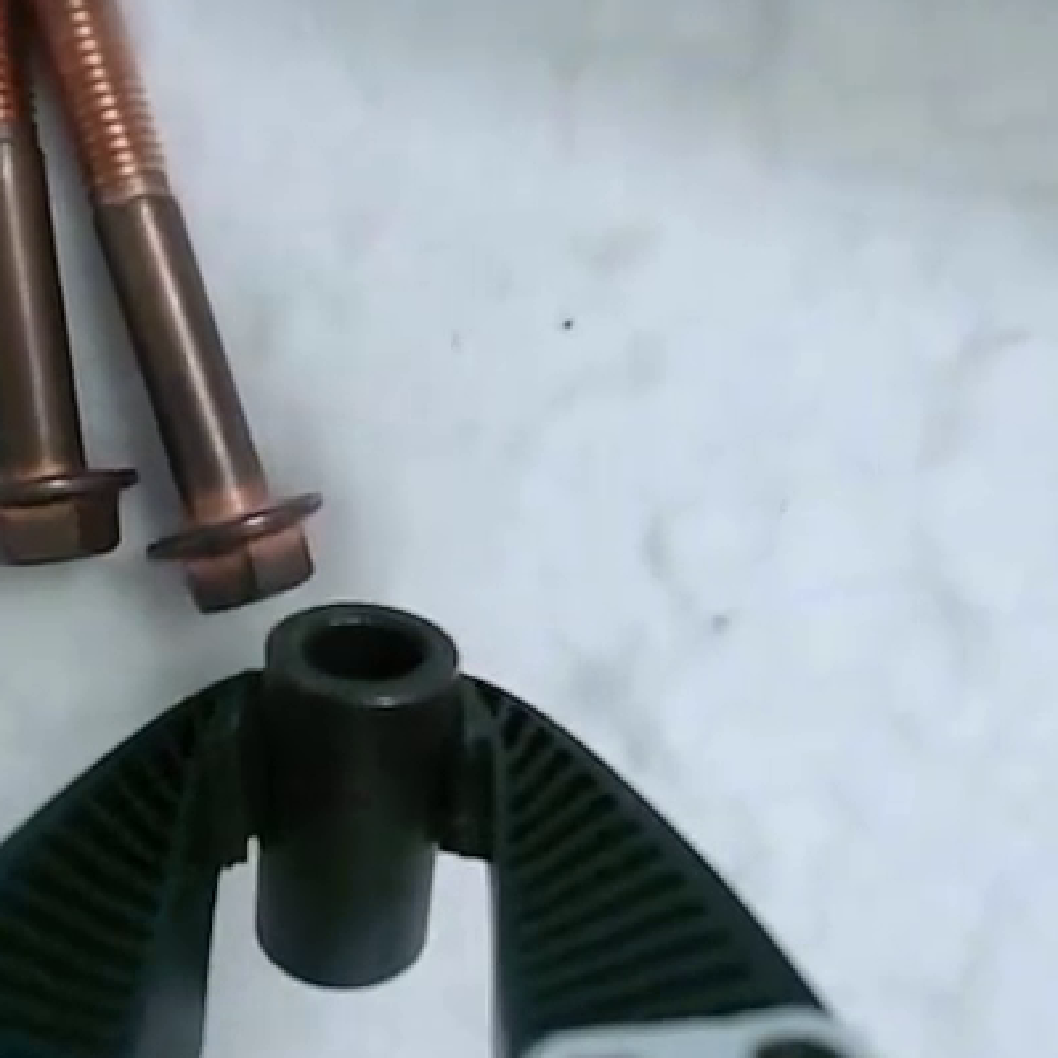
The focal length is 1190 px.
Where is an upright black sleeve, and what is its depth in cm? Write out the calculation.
Pixel: (348, 833)
Endpoints: (364, 605), (364, 987)
Apparent size = 987 - 605 = 382 px
Real size ≈ 4.0 cm
Distance from the camera = focal length · real size / apparent size = 1190 · 4.0 / 382 = 12.5 cm
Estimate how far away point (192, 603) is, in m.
0.150
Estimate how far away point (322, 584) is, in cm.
14.9
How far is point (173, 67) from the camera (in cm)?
14.0
